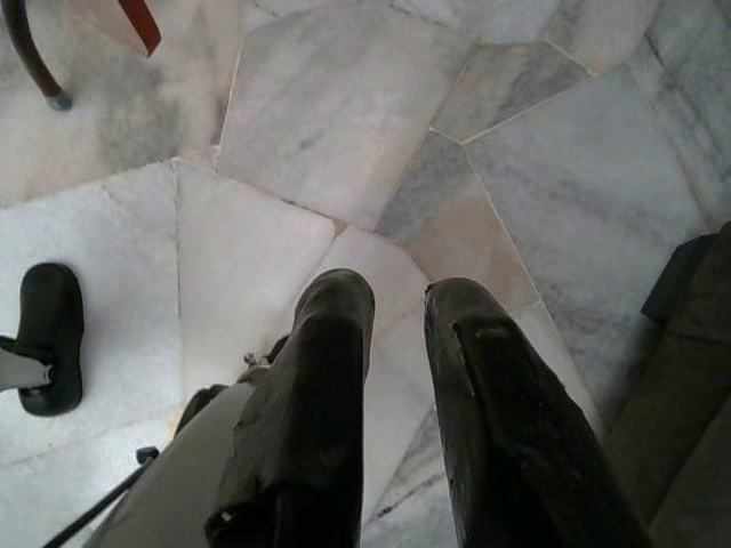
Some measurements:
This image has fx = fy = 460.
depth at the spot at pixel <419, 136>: 63.9 cm
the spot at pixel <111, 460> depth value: 61.2 cm
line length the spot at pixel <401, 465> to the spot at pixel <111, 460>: 39.5 cm
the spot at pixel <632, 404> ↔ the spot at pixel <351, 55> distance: 59.6 cm
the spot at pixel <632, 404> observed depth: 57.9 cm
